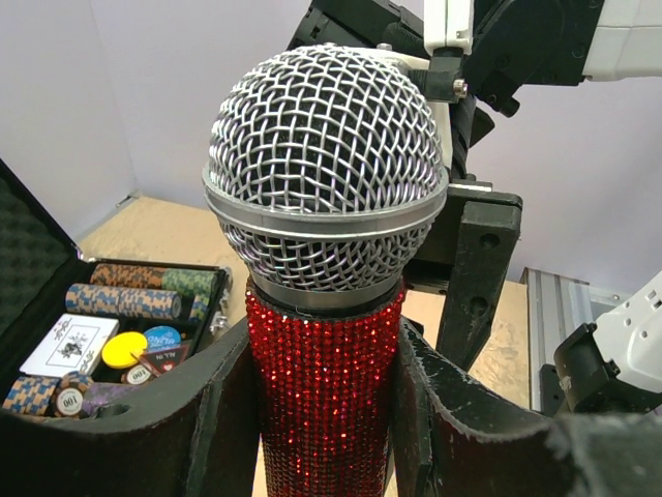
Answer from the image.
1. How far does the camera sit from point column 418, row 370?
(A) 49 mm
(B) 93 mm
(B)
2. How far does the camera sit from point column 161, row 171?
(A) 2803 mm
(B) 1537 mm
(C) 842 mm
(C)
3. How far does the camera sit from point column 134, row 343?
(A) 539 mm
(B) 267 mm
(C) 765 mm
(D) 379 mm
(A)
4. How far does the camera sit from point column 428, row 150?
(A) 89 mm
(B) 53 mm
(A)
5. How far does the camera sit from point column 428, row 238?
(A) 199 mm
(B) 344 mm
(A)
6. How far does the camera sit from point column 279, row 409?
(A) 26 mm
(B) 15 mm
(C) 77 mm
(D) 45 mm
(C)
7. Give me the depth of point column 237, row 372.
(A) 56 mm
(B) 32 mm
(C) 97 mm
(C)
